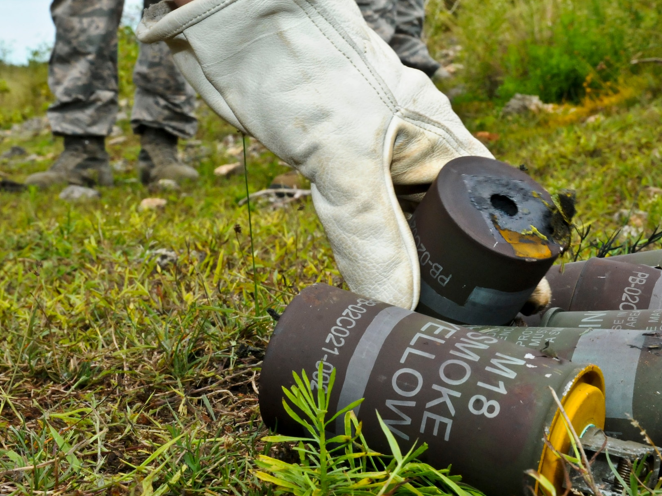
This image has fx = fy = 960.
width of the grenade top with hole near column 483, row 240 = 6.8cm
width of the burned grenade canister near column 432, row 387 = 5.3cm
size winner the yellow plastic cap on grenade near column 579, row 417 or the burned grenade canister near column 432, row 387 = the burned grenade canister
